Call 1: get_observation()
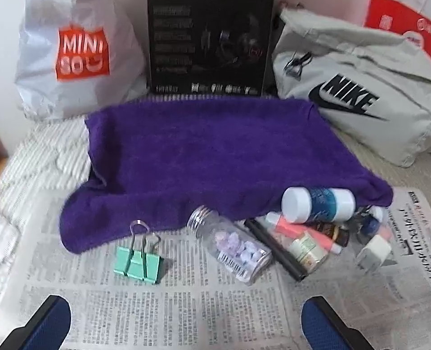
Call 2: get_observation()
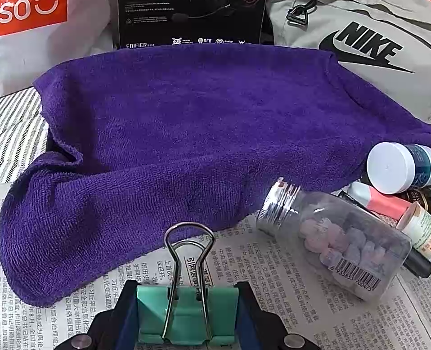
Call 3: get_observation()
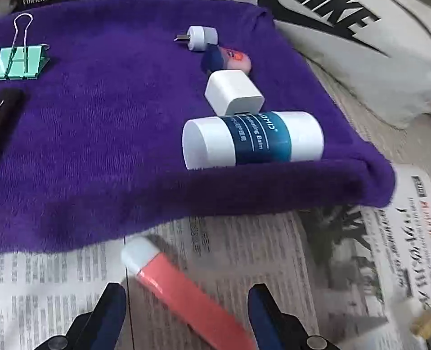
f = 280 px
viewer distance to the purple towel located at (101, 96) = 17.2 cm
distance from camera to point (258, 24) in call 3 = 23.4 cm
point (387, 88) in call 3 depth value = 23.9 cm
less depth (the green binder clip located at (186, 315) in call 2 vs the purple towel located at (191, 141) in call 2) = the green binder clip
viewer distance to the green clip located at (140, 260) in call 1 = 22.6 cm
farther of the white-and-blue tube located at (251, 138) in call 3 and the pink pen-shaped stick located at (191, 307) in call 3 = the white-and-blue tube
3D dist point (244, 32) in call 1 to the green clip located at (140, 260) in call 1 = 40.2 cm
